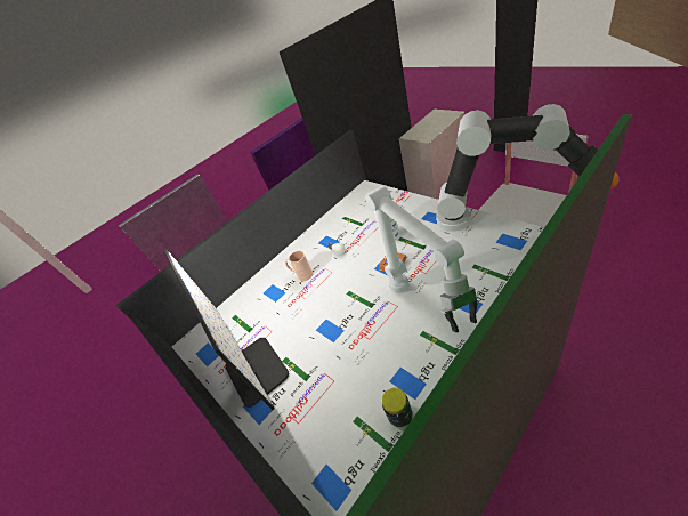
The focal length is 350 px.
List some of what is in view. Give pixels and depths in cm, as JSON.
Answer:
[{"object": "mug", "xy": [300, 266], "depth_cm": 141.3}, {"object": "jar", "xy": [397, 406], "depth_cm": 90.8}, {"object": "monitor", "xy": [253, 352], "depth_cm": 126.8}]

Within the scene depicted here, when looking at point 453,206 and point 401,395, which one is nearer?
point 401,395

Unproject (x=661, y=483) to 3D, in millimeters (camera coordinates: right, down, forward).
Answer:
(1299, 923, 1428)

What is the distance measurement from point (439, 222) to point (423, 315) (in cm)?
45.0

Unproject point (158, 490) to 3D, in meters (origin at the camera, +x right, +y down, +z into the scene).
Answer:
(-1.026, 1.283, 1.971)

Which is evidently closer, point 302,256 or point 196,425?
point 302,256

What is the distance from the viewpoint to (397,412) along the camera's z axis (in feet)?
2.959

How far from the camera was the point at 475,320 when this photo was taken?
0.990m

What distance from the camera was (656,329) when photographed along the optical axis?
6.064ft

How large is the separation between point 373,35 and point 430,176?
98.5 centimetres

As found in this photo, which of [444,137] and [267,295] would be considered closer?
[267,295]

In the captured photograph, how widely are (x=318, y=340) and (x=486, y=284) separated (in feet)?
2.021

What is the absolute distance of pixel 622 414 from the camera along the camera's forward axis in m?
1.627

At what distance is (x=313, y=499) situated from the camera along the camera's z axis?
35.45 inches

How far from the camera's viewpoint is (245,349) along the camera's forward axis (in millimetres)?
1285

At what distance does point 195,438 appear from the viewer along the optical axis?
2.125m

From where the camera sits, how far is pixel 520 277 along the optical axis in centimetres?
65.9

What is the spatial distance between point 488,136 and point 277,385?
1057 millimetres
